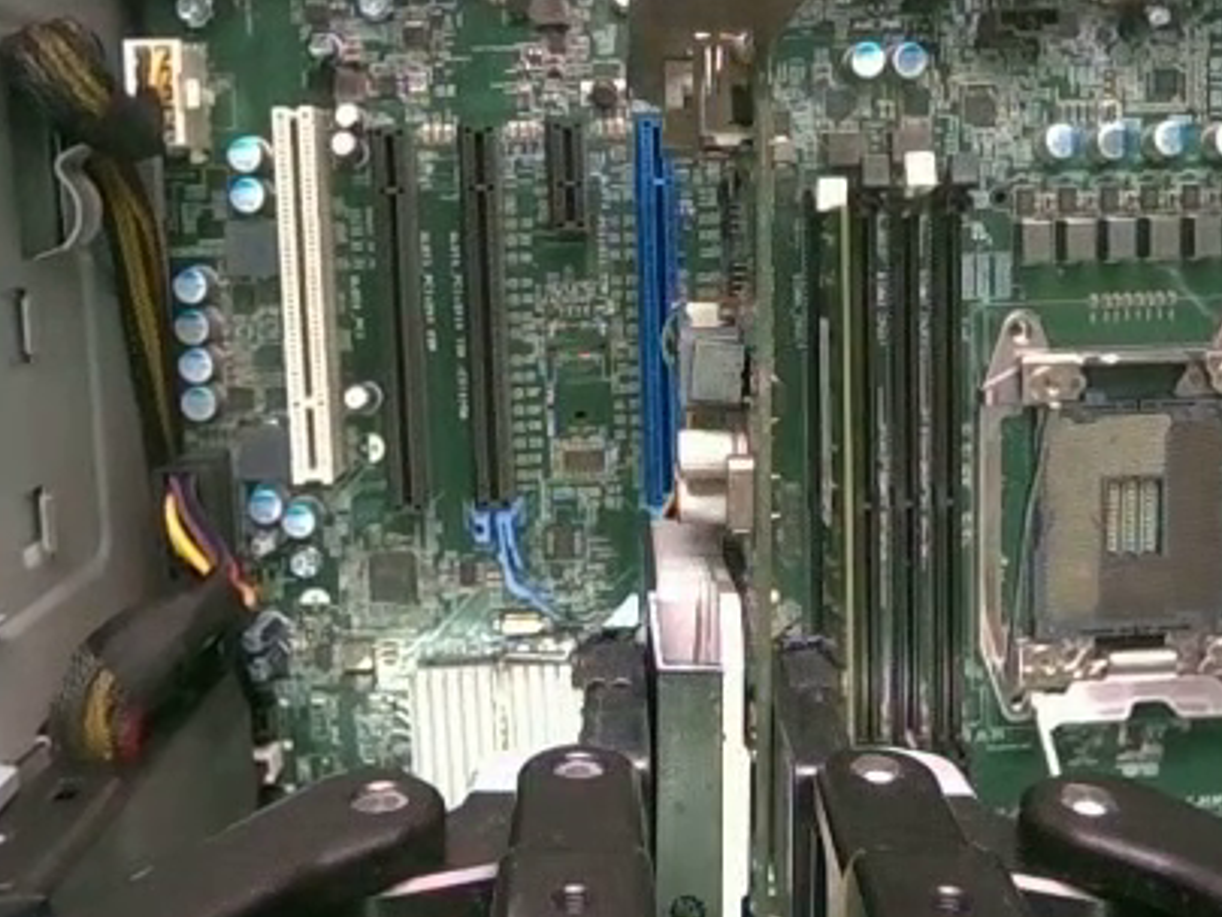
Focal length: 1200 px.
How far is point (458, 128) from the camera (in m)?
0.273
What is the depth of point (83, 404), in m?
0.249
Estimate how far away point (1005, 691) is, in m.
0.294
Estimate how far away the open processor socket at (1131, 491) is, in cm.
29.5
